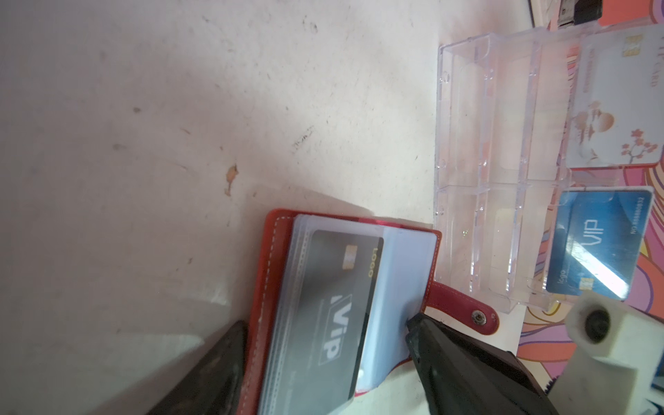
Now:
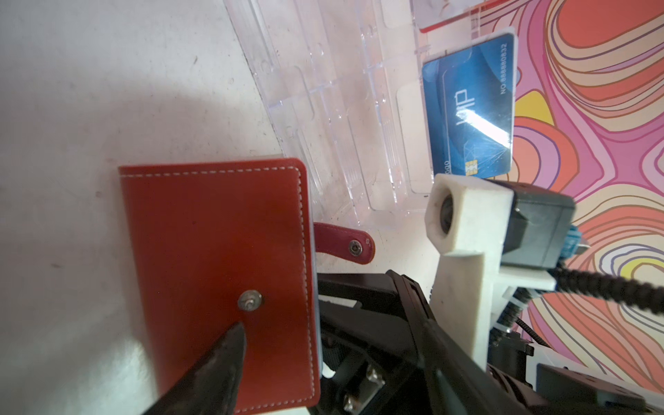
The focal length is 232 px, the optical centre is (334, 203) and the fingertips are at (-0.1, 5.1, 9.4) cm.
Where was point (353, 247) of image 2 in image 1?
[476, 317]
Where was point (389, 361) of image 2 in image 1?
out of view
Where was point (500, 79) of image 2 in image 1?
[633, 222]
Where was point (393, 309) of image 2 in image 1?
[524, 384]
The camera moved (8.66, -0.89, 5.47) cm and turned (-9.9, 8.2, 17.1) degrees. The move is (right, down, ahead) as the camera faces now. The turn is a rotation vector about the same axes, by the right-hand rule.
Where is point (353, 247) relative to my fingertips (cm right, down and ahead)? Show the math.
In image 1: (476, 317)
Lens distortion: small
Without the rotation = (476, 317) rotated by (9.9, -8.2, -17.1) degrees = (446, 229)
Shift in x = 446 - 353 = 93 px
Pixels from centre = 446 - 334 = 112 px
Depth = (focal length * move right - pixels from centre * move ahead) / shift = (232 * 8.66 - 112 * 5.47) / 93 = (2009.12 - 612.64) / 93 = 1396.48 / 93 = 15.0 cm
Right of the camera ~ 1.2 cm
Down from the camera ~ 2.7 cm
Offset = (right, down, depth) - fingertips = (1.2, 2.7, 15.0) - (-0.1, 5.1, 9.4) = (1.3, -2.4, 5.6) cm
Between the fingers? no
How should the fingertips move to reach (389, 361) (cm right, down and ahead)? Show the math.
In image 1: out of view, so can't triangulate
Depth by eye ~ 10.2 cm
Right of the camera ~ 2.4 cm
Down from the camera ~ 6.5 cm
Offset = (right, down, depth) - fingertips = (2.4, 6.5, 10.2) - (-0.1, 5.1, 9.4) = (2.5, 1.4, 0.8) cm
Between the fingers? maybe
